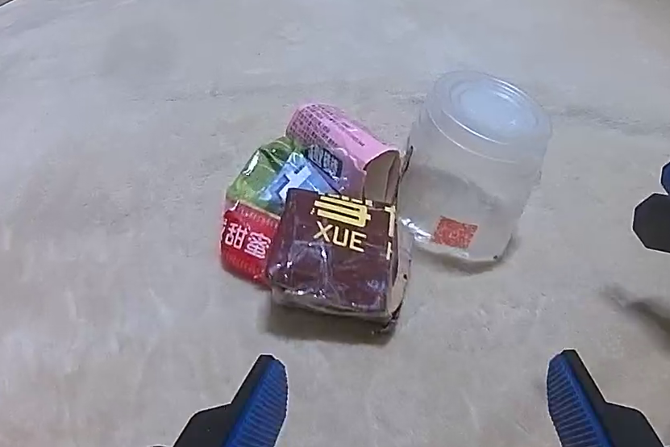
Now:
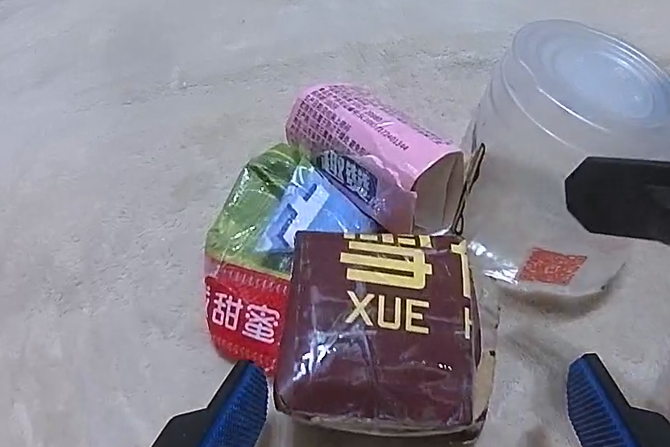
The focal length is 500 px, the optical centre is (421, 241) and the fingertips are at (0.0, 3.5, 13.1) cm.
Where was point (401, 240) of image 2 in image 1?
[353, 200]
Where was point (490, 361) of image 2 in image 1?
[403, 282]
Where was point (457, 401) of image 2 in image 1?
[376, 294]
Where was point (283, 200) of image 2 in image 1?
[280, 172]
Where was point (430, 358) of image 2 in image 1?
[363, 266]
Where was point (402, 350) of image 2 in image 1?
[345, 259]
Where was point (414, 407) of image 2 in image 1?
[349, 293]
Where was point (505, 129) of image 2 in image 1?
[427, 139]
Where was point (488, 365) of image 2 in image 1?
[401, 284]
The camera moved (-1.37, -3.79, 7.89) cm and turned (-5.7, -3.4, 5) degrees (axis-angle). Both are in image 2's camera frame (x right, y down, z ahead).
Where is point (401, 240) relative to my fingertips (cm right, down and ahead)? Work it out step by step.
In image 1: (353, 200)
Lens distortion: small
Without the rotation = (353, 200) rotated by (5.7, 3.4, -5) degrees = (377, 155)
Shift in y = 155 - 240 = -85 px
Pixels from centre = 155 - 241 = -86 px
Depth = (focal length * move down - pixels from centre * move ahead) / shift = (500 * (-3.79) - (-86) * 7.89) / (-85) = (-1895 - (-678.54)) / (-85) = -1216.46 / (-85) = 14.3 cm
Right of the camera = (x - centre x) * depth / focal length = (401 - 421) * 14.3 / 500 = -0.6 cm
Down from the camera = (y - centre y) * depth / focal length = (240 - 241) * 14.3 / 500 = 0.0 cm
From the fingertips = (right, down, depth) - fingertips = (-0.6, 0.0, 14.3) - (0.0, 3.5, 13.1) = (-0.6, -3.5, 1.2) cm
Between the fingers? no
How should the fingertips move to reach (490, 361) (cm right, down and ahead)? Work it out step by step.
In image 1: (403, 282)
Lens distortion: small
Without the rotation = (403, 282) rotated by (5.7, 3.4, -5) degrees = (434, 232)
Shift in y = 232 - 361 = -129 px
Pixels from centre = 232 - 241 = -9 px
Depth = (focal length * move down - pixels from centre * move ahead) / shift = (500 * (-3.79) - (-9) * 7.89) / (-129) = (-1895 - (-71.01)) / (-129) = -1823.99 / (-129) = 14.1 cm
Right of the camera = (x - centre x) * depth / focal length = (490 - 421) * 14.1 / 500 = 1.9 cm
Down from the camera = (y - centre y) * depth / focal length = (361 - 241) * 14.1 / 500 = 3.4 cm
From the fingertips = (right, down, depth) - fingertips = (1.9, 3.4, 14.1) - (0.0, 3.5, 13.1) = (1.9, -0.1, 1.0) cm
Between the fingers? maybe
